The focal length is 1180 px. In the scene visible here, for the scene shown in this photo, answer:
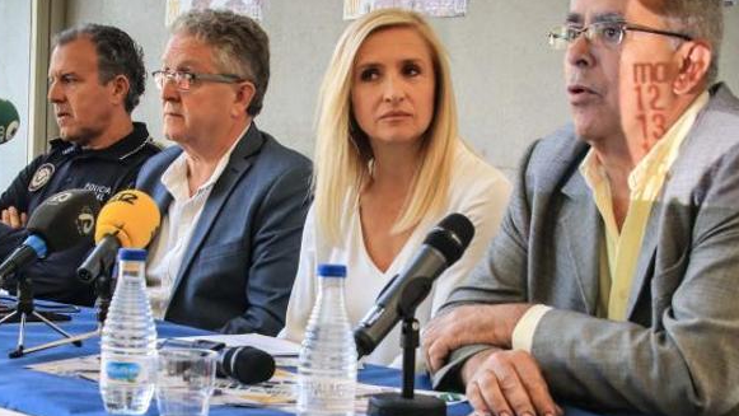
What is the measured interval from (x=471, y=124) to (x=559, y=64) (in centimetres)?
37

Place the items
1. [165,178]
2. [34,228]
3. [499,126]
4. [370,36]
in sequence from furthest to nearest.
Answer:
1. [499,126]
2. [165,178]
3. [370,36]
4. [34,228]

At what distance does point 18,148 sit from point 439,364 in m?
4.34

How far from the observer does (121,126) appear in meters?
3.63

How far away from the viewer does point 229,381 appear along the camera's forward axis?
173 centimetres

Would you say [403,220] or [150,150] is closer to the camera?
[403,220]

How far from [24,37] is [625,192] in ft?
14.4

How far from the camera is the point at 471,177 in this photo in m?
2.44

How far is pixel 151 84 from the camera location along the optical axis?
201 inches

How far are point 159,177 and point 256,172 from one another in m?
0.40

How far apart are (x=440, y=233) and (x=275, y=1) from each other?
3.25 meters

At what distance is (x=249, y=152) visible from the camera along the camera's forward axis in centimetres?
299

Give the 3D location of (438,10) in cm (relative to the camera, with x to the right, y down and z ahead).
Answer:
(23, -66, 399)

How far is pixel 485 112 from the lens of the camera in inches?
151

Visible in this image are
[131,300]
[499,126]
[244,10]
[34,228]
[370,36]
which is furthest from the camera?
[244,10]

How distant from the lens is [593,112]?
1851mm

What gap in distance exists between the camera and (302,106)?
14.8ft

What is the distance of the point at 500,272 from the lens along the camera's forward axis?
1.94 metres

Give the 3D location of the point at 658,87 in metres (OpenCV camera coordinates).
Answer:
(0.44, -0.19, 1.83)

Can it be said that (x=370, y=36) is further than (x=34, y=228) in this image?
Yes

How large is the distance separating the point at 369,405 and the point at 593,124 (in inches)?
24.2

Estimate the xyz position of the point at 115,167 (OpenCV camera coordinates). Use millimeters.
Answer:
(-761, -122, 3507)
